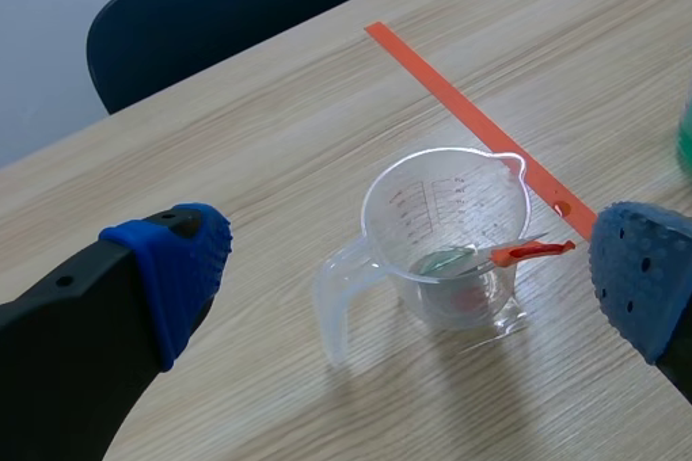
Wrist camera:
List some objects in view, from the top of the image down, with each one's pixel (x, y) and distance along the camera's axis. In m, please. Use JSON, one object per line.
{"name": "clear plastic measuring cup", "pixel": [426, 206], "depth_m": 0.352}
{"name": "red tape strip", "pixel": [571, 209], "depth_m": 0.378}

